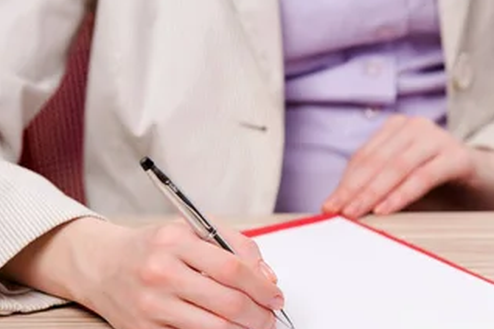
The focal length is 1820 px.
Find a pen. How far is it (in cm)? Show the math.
Pixel: (194, 216)
Edge pixels: (143, 159), (294, 328)
Apparent size = √((294 - 143)² + (328 - 159)²) = 227 px
Actual size ≈ 14.1 cm
Depth = focal length × actual size / apparent size = 1820 × 14.1 / 227 = 113.0 cm
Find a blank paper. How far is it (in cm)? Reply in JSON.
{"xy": [386, 323], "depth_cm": 114.3}
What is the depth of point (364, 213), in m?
1.40
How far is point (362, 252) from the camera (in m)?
1.28
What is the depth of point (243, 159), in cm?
151.7
